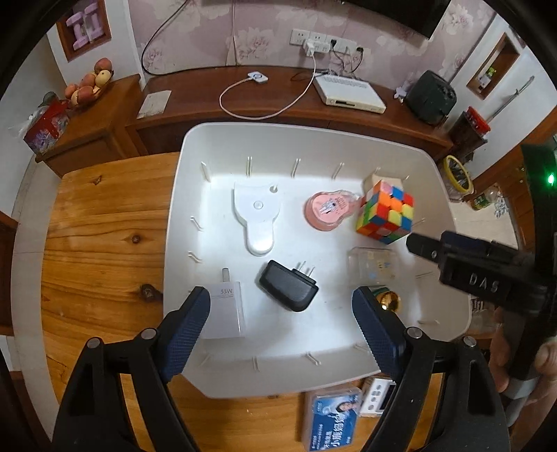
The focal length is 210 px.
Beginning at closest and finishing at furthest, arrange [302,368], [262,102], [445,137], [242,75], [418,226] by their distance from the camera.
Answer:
[302,368] → [418,226] → [262,102] → [242,75] → [445,137]

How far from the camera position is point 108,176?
237 mm

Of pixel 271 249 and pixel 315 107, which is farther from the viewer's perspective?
pixel 315 107

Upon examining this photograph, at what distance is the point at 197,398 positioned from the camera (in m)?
0.170

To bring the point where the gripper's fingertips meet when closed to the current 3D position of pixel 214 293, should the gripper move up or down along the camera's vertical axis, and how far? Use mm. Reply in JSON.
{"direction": "down", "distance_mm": 22}

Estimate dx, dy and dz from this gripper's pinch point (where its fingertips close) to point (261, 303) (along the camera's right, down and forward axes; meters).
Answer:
(-0.018, 0.040, 0.087)

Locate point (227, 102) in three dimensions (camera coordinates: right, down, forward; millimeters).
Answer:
(-199, -499, 694)

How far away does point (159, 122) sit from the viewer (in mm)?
654

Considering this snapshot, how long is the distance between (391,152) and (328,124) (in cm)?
68.1

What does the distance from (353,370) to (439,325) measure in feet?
0.490

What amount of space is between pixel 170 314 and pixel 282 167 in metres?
0.217

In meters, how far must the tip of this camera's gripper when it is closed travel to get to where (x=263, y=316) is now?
0.100

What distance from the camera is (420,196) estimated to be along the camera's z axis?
0.253m

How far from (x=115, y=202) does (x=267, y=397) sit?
310mm

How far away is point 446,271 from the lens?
9.8 cm

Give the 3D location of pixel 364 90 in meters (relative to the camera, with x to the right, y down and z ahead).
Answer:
(0.410, -0.688, 0.804)

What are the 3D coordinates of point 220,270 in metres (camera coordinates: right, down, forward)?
(-0.064, 0.041, 0.222)

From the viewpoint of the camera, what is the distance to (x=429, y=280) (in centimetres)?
23.3

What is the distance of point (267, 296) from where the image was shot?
22.1cm

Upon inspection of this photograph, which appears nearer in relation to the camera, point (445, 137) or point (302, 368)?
point (302, 368)

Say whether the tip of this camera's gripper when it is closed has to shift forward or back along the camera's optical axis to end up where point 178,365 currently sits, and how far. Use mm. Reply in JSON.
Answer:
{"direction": "back", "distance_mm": 63}

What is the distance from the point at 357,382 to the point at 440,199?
25.2 cm

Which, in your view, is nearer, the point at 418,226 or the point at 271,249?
the point at 271,249

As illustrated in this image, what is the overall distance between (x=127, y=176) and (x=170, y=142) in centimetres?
68.5

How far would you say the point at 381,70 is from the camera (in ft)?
2.768

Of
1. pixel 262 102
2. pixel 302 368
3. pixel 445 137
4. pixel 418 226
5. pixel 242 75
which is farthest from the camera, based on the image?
pixel 445 137

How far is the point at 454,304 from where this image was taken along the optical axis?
185mm
